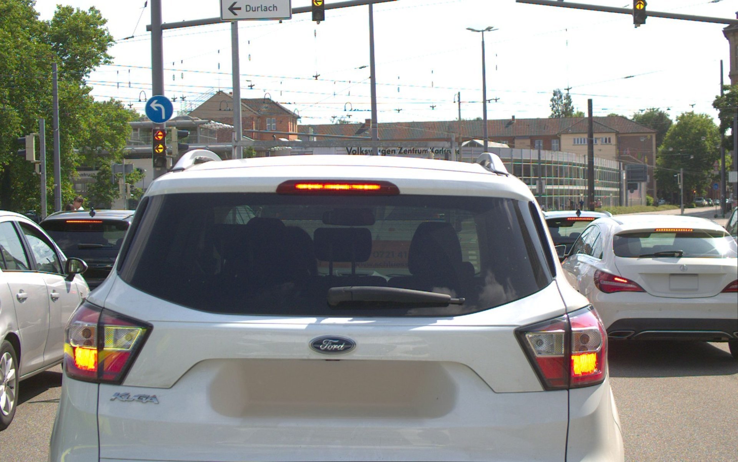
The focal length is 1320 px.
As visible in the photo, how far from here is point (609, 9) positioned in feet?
92.5

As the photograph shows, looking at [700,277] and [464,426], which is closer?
[464,426]

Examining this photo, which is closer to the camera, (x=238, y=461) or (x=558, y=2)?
(x=238, y=461)

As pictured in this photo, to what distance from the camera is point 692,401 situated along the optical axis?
34.8 ft

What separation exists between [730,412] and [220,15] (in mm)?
19615

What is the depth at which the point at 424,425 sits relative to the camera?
3632mm

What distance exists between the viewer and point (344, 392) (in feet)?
11.9

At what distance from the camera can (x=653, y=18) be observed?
28.0m

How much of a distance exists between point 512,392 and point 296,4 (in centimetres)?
2475

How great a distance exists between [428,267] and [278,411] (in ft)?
1.92

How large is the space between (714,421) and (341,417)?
20.9 ft

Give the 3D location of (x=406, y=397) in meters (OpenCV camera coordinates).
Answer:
(0.11, 0.47, 3.61)

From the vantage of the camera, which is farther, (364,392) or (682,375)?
(682,375)

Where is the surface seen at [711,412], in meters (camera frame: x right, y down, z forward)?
(2.60, 1.39, 9.96)

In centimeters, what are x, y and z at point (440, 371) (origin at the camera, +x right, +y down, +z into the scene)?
(20, 39, 358)

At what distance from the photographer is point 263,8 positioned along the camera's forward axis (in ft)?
91.0

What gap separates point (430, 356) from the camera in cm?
353

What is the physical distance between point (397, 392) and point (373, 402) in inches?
3.6

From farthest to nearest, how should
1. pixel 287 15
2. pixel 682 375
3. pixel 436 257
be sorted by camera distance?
pixel 287 15
pixel 682 375
pixel 436 257

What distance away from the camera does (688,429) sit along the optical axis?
9.20 meters

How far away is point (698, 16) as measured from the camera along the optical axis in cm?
2838

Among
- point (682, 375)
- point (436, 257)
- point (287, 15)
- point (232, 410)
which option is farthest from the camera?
point (287, 15)

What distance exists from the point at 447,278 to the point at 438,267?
47 millimetres
